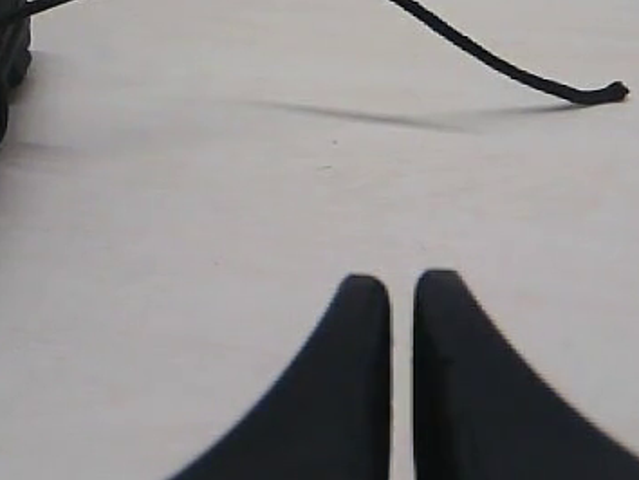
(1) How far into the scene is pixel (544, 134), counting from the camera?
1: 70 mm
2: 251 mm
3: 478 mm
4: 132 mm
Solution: 3
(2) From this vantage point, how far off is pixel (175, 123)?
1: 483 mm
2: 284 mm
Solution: 1
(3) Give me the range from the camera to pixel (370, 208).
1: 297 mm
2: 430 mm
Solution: 2
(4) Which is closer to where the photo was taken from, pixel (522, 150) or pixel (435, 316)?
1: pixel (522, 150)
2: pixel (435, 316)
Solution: 2
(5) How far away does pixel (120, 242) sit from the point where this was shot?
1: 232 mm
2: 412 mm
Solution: 2
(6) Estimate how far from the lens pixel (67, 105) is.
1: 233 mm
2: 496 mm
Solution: 2
